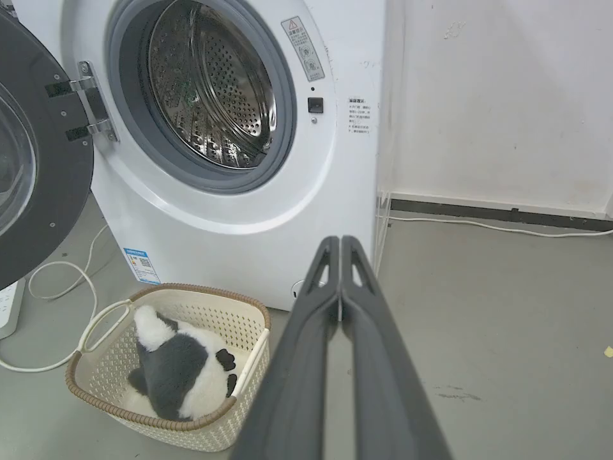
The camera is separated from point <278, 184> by 55.6 centimeters.
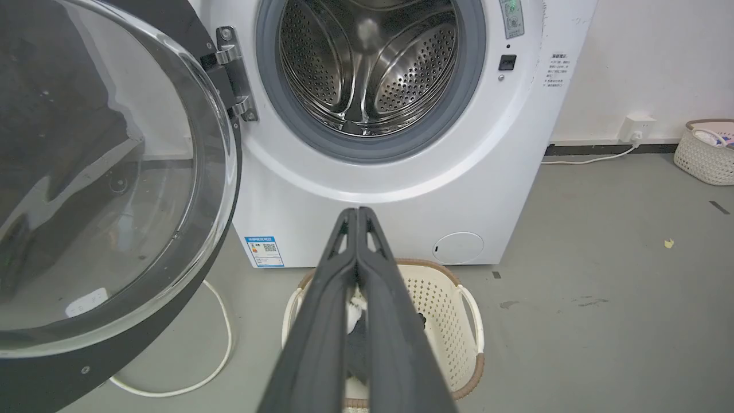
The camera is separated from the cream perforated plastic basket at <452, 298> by 50.9 centimeters.
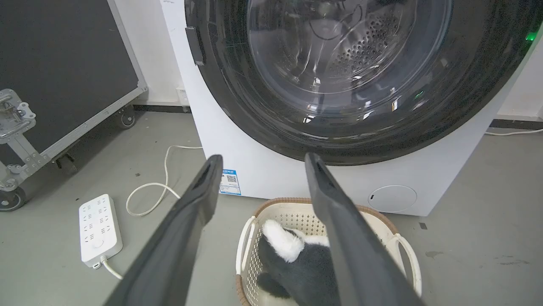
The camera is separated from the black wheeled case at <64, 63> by 71.4 centimeters.
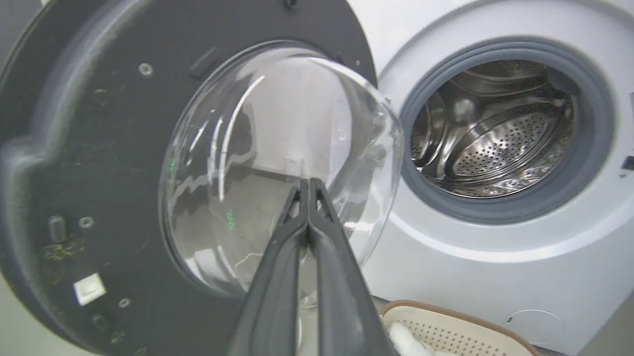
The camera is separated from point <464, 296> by 54.5 centimeters.
